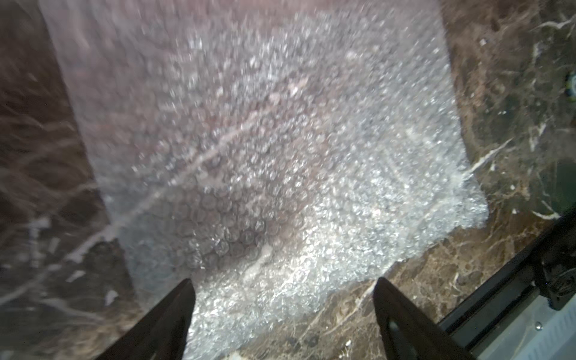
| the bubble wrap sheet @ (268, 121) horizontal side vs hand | left |
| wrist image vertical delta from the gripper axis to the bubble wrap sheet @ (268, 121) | up by 0.05 m |
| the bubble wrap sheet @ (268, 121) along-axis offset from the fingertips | 0.09 m |
